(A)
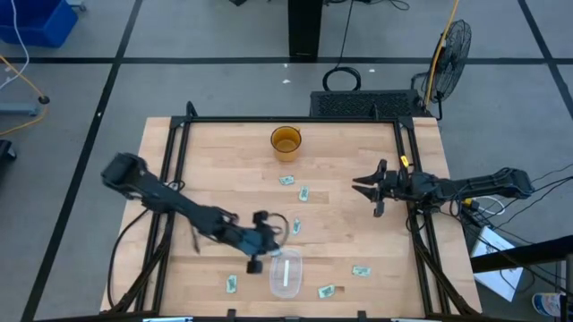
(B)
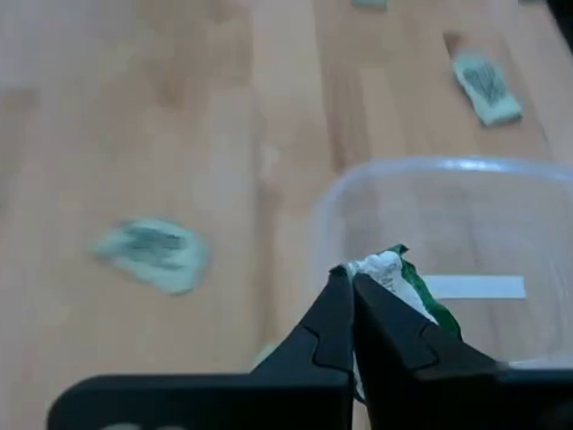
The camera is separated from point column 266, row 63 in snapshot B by 27 centimetres.
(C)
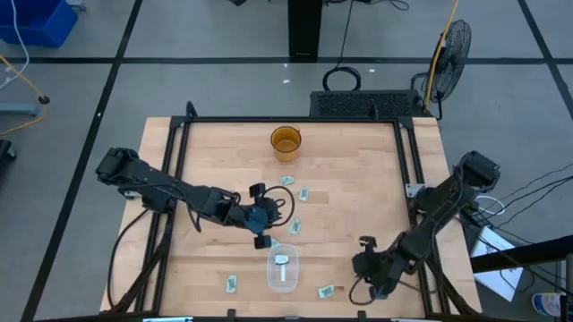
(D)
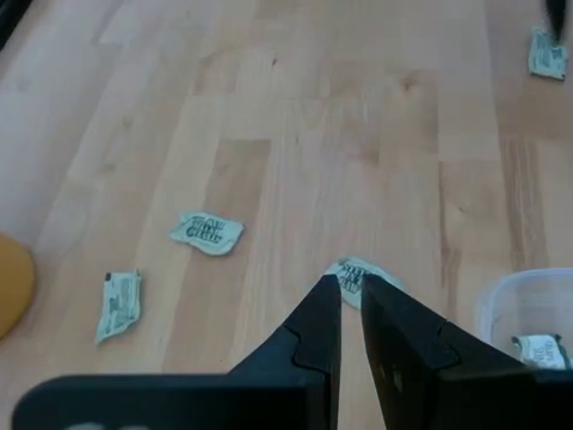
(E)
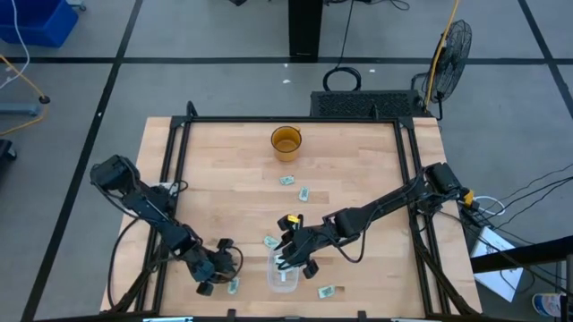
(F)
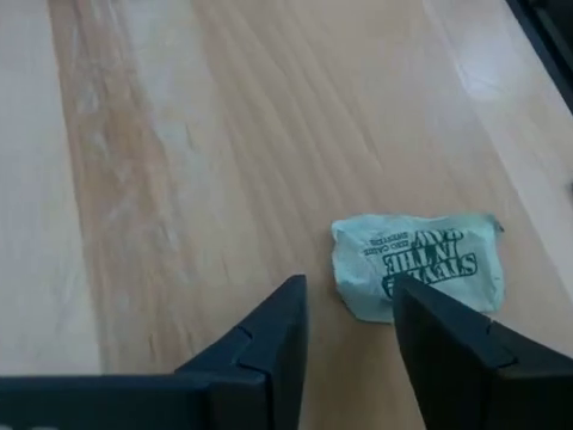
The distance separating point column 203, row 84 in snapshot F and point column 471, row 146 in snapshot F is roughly 10 centimetres.
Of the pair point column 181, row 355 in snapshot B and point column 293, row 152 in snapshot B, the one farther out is point column 293, row 152 in snapshot B.
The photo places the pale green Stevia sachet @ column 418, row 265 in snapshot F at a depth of 11 centimetres.
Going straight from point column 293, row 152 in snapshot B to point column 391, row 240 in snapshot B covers 8 centimetres.
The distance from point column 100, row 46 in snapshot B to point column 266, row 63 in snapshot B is 12 centimetres.
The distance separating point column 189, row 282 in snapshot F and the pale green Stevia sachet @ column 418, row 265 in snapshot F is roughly 6 centimetres.
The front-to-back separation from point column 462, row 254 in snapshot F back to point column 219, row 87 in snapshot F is 2 centimetres.
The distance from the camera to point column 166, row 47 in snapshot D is 43 centimetres.
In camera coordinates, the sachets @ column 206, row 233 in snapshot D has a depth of 31 centimetres.
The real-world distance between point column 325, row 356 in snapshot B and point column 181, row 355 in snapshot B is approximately 15 centimetres.
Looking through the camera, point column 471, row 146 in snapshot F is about 14 centimetres away.
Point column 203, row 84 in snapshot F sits 13 centimetres from the camera.
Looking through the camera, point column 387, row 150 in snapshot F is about 13 centimetres away.
